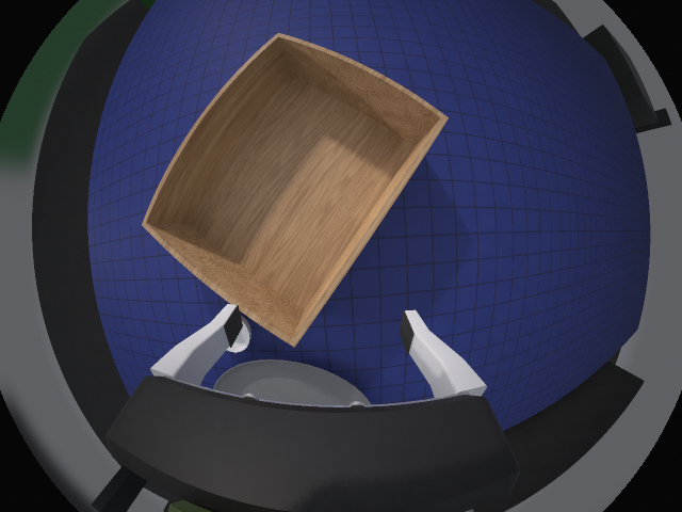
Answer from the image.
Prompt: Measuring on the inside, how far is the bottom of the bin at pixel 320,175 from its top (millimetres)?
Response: 75 mm

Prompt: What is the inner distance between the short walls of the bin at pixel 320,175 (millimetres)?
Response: 222 mm

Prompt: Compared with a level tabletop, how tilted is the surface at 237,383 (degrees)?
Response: 19 degrees

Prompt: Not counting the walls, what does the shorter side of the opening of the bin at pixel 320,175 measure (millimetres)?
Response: 176 mm

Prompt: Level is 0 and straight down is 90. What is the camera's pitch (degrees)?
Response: 84 degrees

